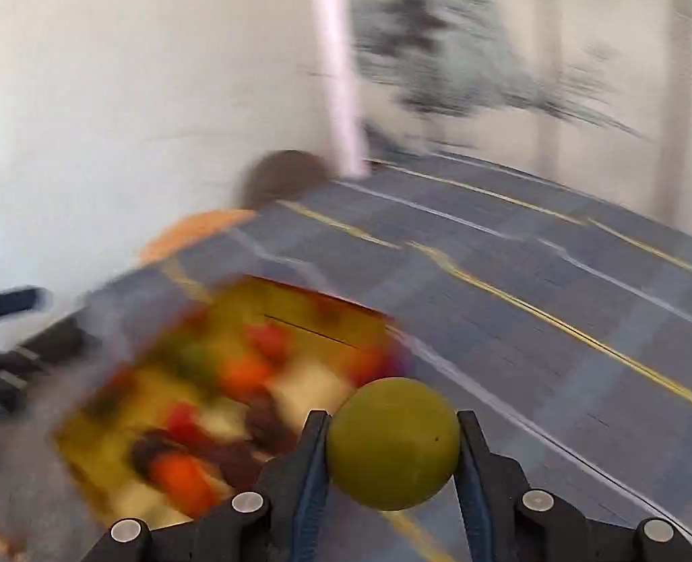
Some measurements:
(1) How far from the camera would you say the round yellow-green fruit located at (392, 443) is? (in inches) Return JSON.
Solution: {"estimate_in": 3.6}
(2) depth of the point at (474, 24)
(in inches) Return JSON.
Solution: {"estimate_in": 43.4}
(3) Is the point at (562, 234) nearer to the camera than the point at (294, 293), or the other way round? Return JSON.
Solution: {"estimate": "point at (294, 293)"}
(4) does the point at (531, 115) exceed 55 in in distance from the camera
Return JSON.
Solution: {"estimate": false}
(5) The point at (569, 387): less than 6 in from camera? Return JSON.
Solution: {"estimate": false}
